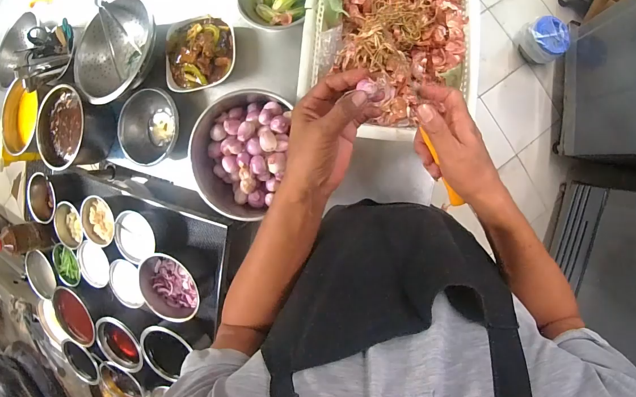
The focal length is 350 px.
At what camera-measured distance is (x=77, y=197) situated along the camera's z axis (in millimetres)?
814

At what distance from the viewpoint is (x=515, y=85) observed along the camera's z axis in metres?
1.319

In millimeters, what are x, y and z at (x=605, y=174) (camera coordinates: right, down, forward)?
(1074, -43, 977)

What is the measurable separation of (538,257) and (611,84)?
1057mm

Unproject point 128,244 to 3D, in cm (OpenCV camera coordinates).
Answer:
(-43.1, 12.0, 71.1)

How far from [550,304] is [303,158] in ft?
1.139

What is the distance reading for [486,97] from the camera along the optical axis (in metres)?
1.344

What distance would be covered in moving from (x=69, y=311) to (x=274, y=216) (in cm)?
83.7

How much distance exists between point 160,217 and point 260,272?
1.574 feet

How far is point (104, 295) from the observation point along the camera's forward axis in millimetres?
806

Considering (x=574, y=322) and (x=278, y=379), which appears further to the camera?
(x=574, y=322)

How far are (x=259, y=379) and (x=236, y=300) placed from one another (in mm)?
184

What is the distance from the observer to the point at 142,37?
63.7 centimetres

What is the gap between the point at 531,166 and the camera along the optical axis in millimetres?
1330

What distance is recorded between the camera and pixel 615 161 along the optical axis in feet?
3.051

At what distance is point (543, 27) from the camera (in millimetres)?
1037

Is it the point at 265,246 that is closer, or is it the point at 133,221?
the point at 265,246

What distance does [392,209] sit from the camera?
1.444 ft

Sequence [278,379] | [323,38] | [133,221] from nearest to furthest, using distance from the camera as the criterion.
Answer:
[278,379]
[323,38]
[133,221]

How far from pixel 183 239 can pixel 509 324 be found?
70.1cm

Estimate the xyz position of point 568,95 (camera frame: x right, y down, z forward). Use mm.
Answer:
(1021, -382, 1105)

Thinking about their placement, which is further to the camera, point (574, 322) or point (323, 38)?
point (323, 38)

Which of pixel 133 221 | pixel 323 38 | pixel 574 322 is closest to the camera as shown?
pixel 574 322
